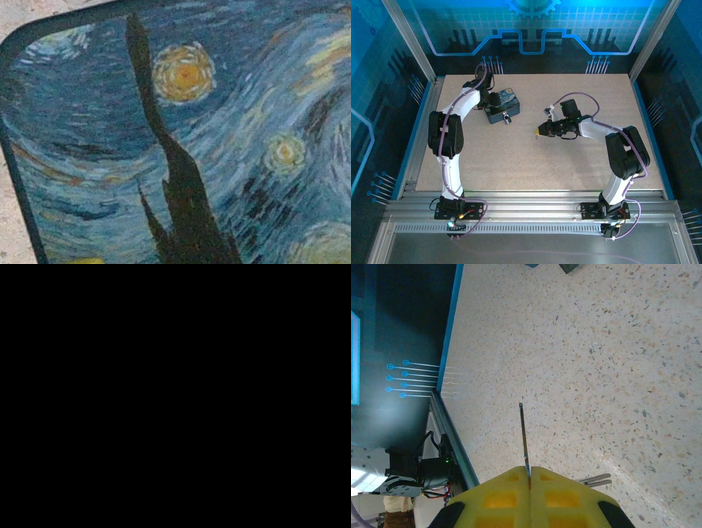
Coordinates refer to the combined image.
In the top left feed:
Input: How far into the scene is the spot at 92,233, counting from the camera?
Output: 9.8 cm, roughly.
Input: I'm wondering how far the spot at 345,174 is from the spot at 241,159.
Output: I get 2.4 cm.
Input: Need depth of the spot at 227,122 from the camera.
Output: It's about 9.6 cm away.
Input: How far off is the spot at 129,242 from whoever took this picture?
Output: Around 9.8 cm.
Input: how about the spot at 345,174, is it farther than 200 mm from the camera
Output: no
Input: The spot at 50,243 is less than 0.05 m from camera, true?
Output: no
